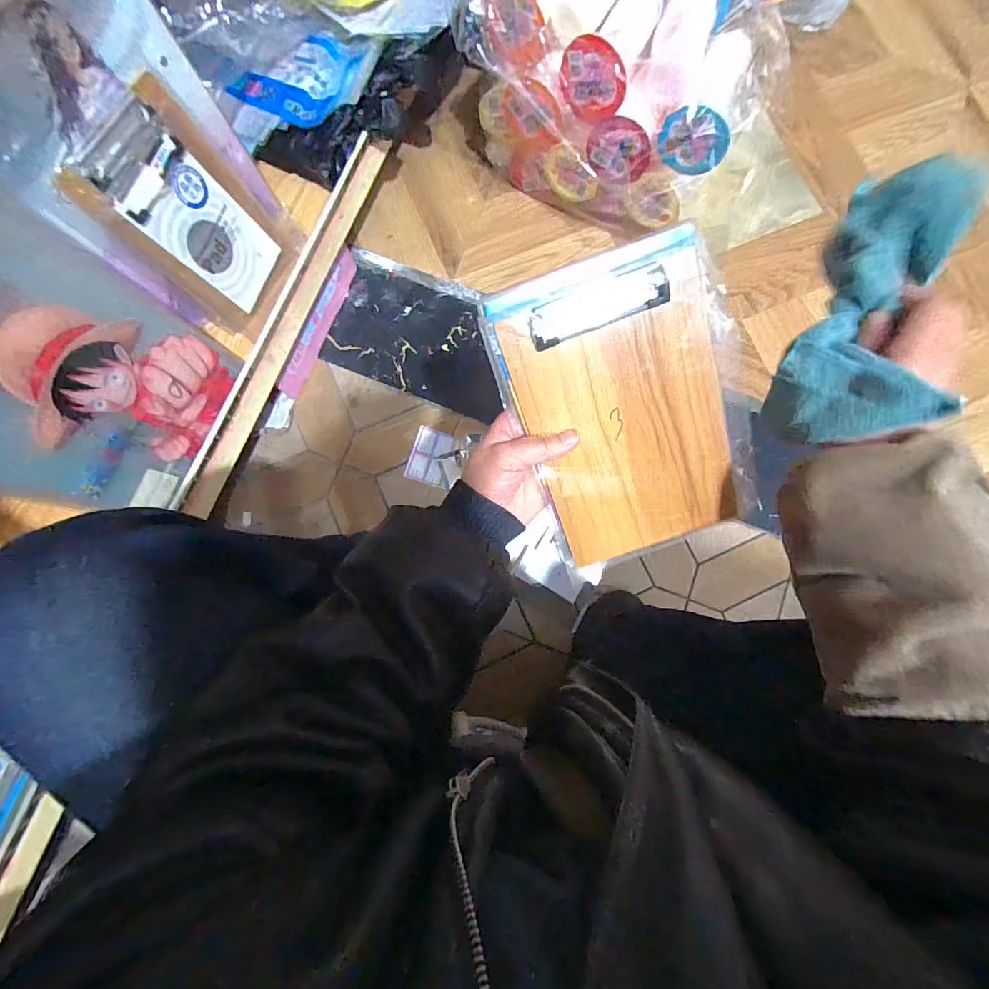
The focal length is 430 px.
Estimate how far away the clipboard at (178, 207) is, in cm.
48.1
